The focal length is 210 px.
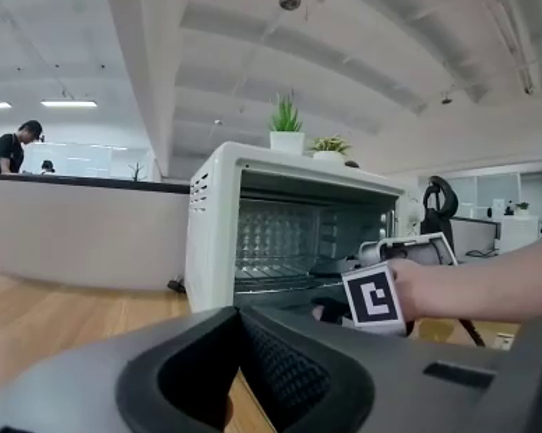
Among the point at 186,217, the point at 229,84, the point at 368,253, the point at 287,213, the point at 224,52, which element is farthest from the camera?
the point at 229,84

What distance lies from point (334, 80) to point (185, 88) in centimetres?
289.0

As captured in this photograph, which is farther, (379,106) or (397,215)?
(379,106)

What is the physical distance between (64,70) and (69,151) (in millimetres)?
1777

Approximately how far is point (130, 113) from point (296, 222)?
5.01m

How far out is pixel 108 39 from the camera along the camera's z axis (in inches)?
79.92

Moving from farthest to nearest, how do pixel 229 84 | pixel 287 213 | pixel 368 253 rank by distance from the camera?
pixel 229 84 → pixel 287 213 → pixel 368 253

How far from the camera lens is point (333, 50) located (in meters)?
2.86

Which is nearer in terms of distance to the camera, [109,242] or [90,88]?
[109,242]

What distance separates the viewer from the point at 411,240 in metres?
0.24

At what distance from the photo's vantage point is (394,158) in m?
4.99

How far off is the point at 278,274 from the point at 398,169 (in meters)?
5.61

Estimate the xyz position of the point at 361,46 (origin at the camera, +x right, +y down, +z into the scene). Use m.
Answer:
(1.509, -2.602, 2.694)

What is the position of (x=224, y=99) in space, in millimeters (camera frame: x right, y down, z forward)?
(-920, -2448, 3960)

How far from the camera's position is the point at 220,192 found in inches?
8.21

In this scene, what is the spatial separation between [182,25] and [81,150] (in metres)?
3.48

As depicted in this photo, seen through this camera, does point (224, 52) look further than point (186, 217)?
Yes

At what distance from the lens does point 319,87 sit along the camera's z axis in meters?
3.78

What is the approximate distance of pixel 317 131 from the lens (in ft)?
17.61

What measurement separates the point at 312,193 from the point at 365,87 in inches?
176.49

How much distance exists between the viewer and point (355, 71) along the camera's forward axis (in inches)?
129.93

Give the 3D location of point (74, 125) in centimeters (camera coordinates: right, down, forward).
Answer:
(-426.9, -203.5, 320.2)

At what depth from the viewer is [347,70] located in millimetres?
3231
